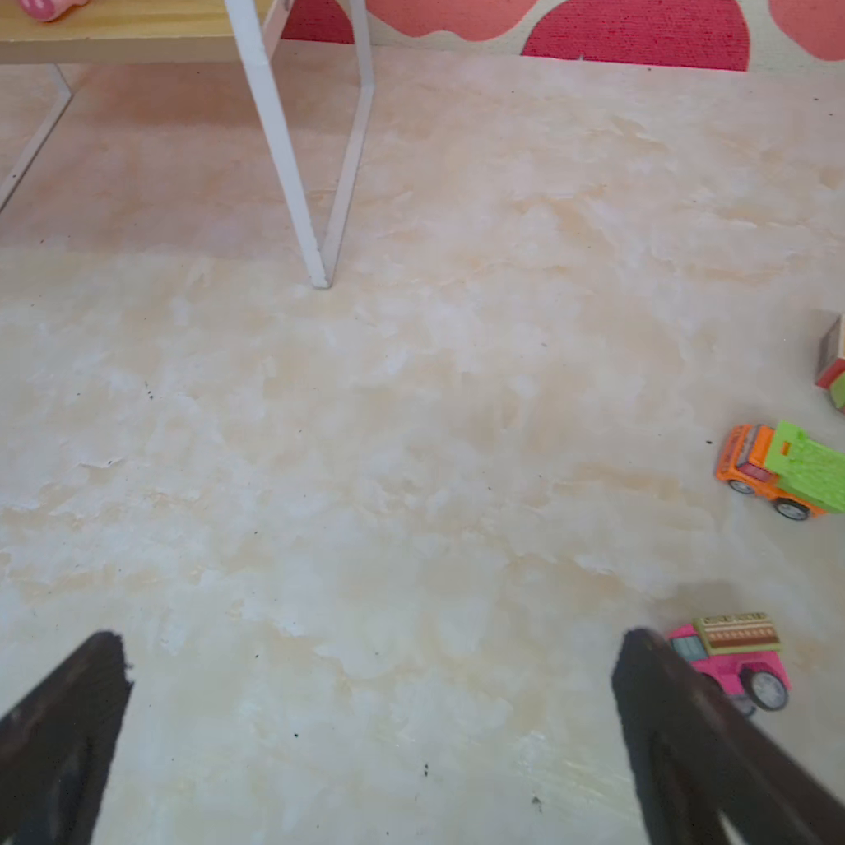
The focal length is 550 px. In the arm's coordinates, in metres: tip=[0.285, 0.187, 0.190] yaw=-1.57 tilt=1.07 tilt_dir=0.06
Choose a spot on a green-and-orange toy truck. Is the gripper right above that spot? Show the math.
Green-and-orange toy truck: at (776, 465)
Where the gripper would land: (408, 711)
Error right in the picture ≈ 0.174 m
Error up in the picture ≈ 0.087 m
Picture right, in the arm's axes = (cos(yaw), sin(yaw)) = (cos(-1.57), sin(-1.57)) = (0.001, -1.000)
Picture up, in the arm's axes = (-sin(yaw), cos(yaw)) = (1.000, 0.001)
Move = error right × picture right + error up × picture up = 0.174 × (0.001, -1.000) + 0.087 × (1.000, 0.001) = (0.087, -0.174) m
Goal = tip + move = (0.285, 0.187) + (0.087, -0.174) = (0.372, 0.013) m
Distance to move = √(0.087² + (-0.174)²) = 0.195 m
Lined up (within 0.02 m)? 0.195 ≥ 0.02, so no
